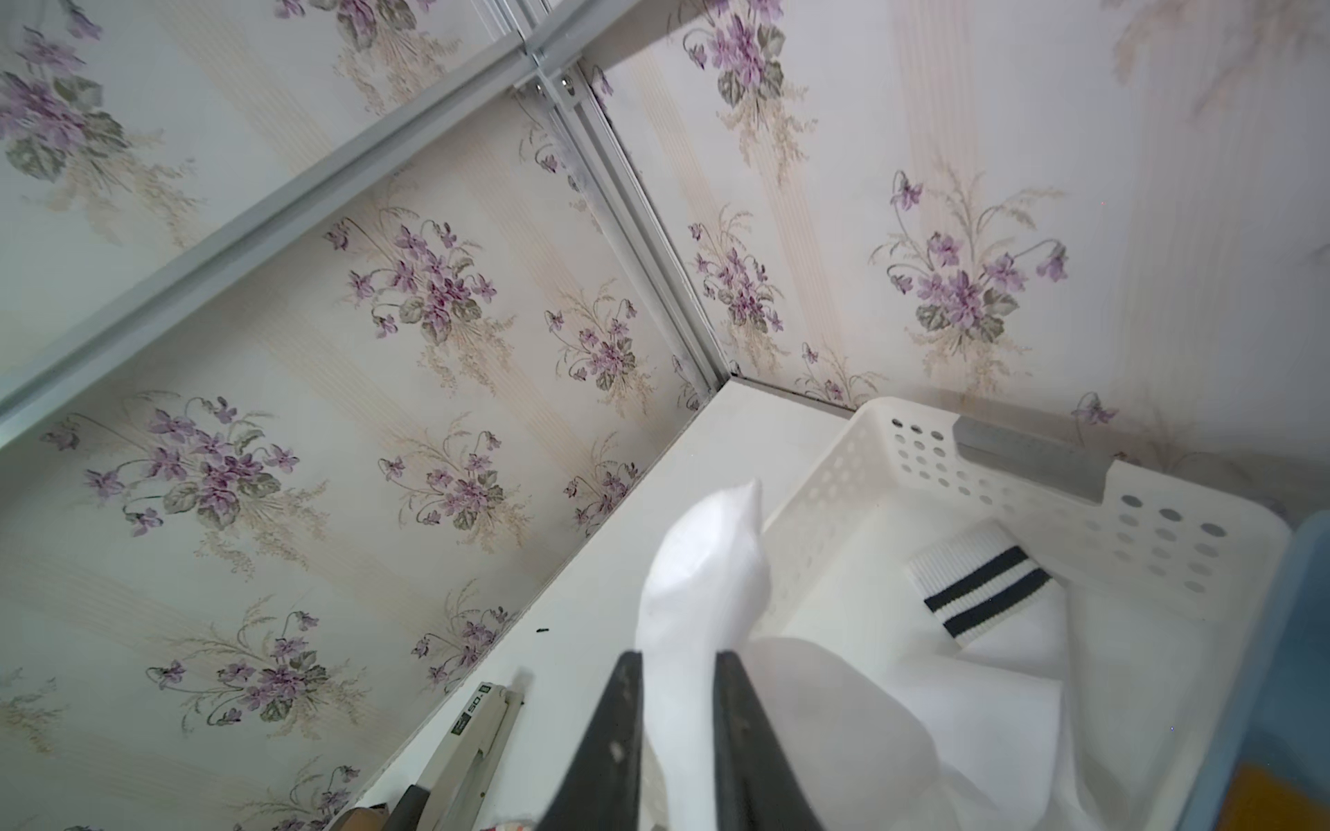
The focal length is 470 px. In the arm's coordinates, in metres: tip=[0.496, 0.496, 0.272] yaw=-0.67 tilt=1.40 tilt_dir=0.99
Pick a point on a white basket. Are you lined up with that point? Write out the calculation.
White basket: pixel (813, 490)
Going straight down, the gripper lands: below the image
Error right in the image ≈ 0.020 m
Error up in the image ≈ 0.194 m
Image right, in the arm's axes = (cos(yaw), sin(yaw)) = (cos(-0.67), sin(-0.67)) = (0.784, -0.621)
Image up, in the arm's axes = (-sin(yaw), cos(yaw)) = (0.621, 0.784)
Move = error right × image right + error up × image up = 0.020 × (0.784, -0.621) + 0.194 × (0.621, 0.784) = (0.136, 0.140) m
Goal = tip + move = (0.496, 0.496) + (0.136, 0.140) = (0.632, 0.636) m
Distance to move = √(0.136² + 0.140²) = 0.195 m
Lined up (within 0.02 m)? 0.195 ≥ 0.02, so no
